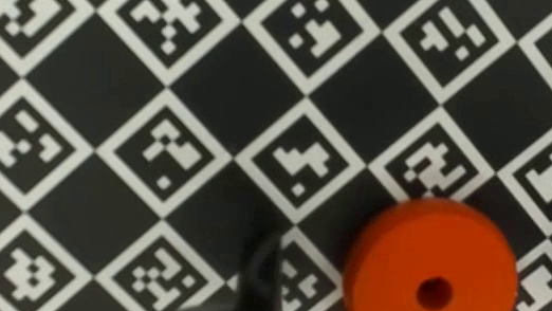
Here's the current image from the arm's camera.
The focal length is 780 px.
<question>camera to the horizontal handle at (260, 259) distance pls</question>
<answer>horizontal handle not visible</answer>
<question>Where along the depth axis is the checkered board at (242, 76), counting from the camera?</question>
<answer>~6.2 inches</answer>
